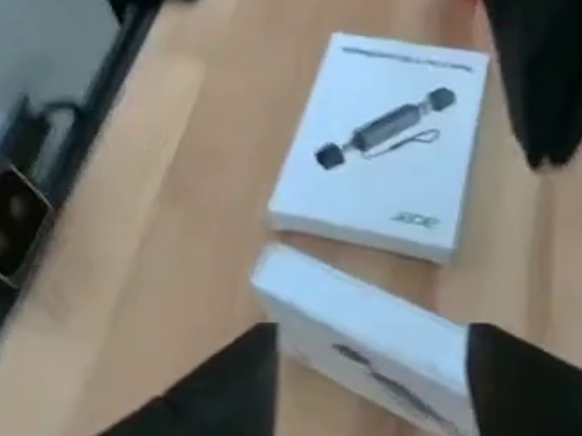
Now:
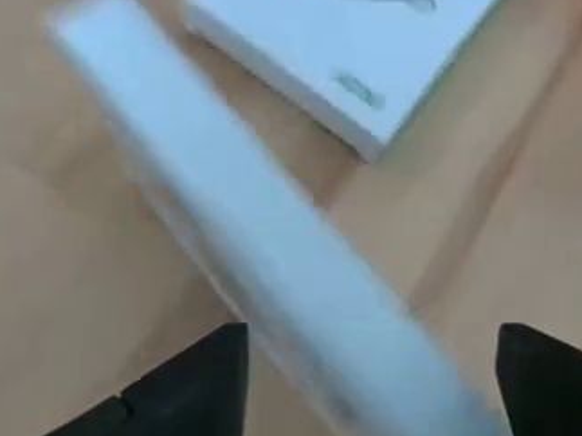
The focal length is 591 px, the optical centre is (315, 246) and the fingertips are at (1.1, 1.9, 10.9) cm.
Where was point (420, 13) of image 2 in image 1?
[431, 143]
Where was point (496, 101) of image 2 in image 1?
[516, 180]
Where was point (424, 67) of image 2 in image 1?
[453, 182]
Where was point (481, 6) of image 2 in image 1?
[473, 118]
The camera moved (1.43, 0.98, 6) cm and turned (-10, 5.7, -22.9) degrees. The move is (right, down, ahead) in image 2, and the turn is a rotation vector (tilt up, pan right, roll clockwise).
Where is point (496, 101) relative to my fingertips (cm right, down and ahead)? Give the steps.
Match in image 1: (516, 180)
Lens distortion: small
With the camera's turn undone = (516, 180) rotated by (10, -5.7, 22.9) degrees = (487, 152)
Shift in y = 152 − 101 = 51 px
Pixels from centre = 152 − 246 = -94 px
Depth = (focal length × move down − pixels from centre × move ahead) ÷ shift = (591 × 0.98 − (-94) × 6) ÷ 51 = (579.18 − (-564)) ÷ 51 = 1143.18 ÷ 51 = 22.4 cm
Right of the camera = (x − centre x) × depth ÷ focal length = (496 − 315) × 22.4 ÷ 591 = 6.9 cm
Down from the camera = (y − centre y) × depth ÷ focal length = (101 − 246) × 22.4 ÷ 591 = -5.5 cm
From the fingertips = (right, down, depth) − fingertips = (6.9, -5.5, 22.4) − (1.1, 1.9, 10.9) = (5.8, -7.4, 11.5) cm
Between the fingers? no
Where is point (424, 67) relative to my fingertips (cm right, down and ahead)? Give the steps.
Match in image 1: (453, 182)
Lens distortion: small
With the camera's turn undone = (453, 182) rotated by (10, -5.7, 22.9) degrees = (431, 128)
Shift in y = 128 − 67 = 61 px
Pixels from centre = 128 − 246 = -118 px
Depth = (focal length × move down − pixels from centre × move ahead) ÷ shift = (591 × 0.98 − (-118) × 6) ÷ 61 = (579.18 − (-708)) ÷ 61 = 1287.18 ÷ 61 = 21.1 cm
Right of the camera = (x − centre x) × depth ÷ focal length = (424 − 315) × 21.1 ÷ 591 = 3.9 cm
Down from the camera = (y − centre y) × depth ÷ focal length = (67 − 246) × 21.1 ÷ 591 = -6.4 cm
From the fingertips = (right, down, depth) − fingertips = (3.9, -6.4, 21.1) − (1.1, 1.9, 10.9) = (2.8, -8.3, 10.2) cm
Between the fingers? no
